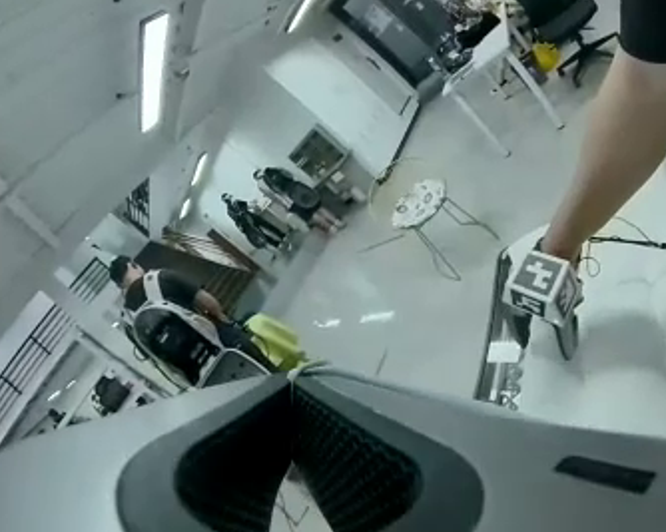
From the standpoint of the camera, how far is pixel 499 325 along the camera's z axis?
29.62 inches

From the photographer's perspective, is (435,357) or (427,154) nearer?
(435,357)

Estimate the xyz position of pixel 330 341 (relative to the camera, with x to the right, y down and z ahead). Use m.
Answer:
(-0.021, 0.683, 2.702)

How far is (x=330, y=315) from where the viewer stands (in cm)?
301.4

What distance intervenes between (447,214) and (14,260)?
4295mm

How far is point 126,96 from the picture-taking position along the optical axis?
208.1cm

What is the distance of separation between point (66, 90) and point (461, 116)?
4.193 m

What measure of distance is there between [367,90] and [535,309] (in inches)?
203.06

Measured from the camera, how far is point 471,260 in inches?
77.26

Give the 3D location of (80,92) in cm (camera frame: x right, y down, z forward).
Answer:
(-188.4, -127.9, 155.7)

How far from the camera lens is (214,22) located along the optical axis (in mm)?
2367

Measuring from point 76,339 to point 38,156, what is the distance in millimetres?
1761

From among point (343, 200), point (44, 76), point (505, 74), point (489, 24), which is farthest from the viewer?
point (343, 200)

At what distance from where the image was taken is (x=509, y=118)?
8.341ft

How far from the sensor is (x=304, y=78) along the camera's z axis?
12.650 ft

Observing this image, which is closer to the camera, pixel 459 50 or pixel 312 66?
pixel 459 50

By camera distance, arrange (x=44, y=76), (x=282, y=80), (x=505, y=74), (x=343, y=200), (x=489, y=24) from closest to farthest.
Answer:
(x=44, y=76) < (x=489, y=24) < (x=505, y=74) < (x=282, y=80) < (x=343, y=200)

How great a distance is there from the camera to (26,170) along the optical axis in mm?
1560

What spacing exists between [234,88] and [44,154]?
306.0 centimetres

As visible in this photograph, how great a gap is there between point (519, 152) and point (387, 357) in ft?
6.207

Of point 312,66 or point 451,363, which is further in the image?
point 312,66

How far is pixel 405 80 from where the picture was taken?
17.250 ft

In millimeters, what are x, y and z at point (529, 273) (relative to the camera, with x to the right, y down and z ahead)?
(264, 16, 378)
